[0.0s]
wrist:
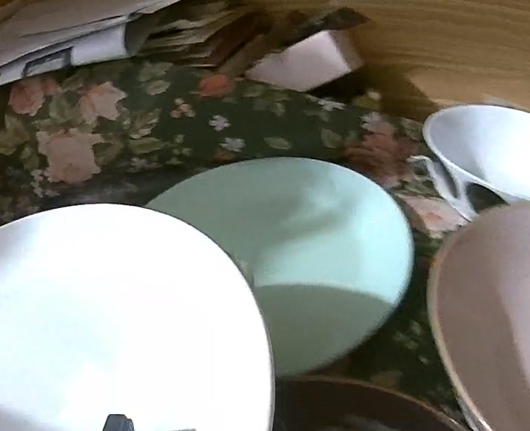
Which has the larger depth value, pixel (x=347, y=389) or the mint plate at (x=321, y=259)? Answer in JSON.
{"result": "mint plate at (x=321, y=259)"}
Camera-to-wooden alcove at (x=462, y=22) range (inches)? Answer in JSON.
{"result_in": 12.1}
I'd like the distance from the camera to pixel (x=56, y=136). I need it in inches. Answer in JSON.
{"result_in": 12.6}
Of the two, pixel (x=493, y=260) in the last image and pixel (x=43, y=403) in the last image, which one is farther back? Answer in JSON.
{"result": "pixel (x=493, y=260) in the last image"}
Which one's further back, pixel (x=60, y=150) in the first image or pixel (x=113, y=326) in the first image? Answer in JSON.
{"result": "pixel (x=60, y=150) in the first image"}
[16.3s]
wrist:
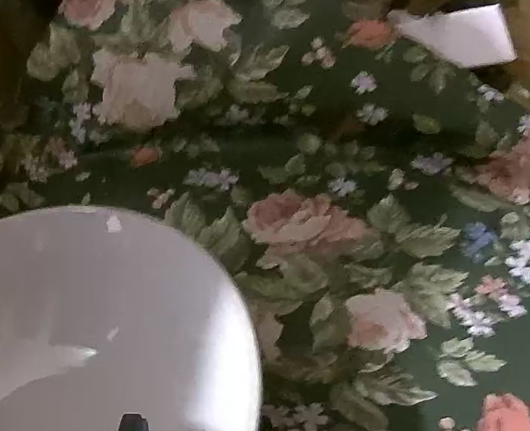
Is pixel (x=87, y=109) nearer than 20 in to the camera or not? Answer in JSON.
{"result": true}
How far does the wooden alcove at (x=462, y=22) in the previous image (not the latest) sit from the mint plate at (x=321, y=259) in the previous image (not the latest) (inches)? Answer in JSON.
{"result_in": 8.7}
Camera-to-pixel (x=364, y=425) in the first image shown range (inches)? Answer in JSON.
{"result_in": 6.7}
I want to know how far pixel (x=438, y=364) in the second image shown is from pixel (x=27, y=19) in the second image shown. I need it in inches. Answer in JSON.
{"result_in": 14.5}
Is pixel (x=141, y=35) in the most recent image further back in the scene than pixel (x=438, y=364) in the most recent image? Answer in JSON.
{"result": true}
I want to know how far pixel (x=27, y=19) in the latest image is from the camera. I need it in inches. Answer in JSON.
{"result_in": 12.3}
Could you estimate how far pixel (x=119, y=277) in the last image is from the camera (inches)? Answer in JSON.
{"result_in": 5.8}
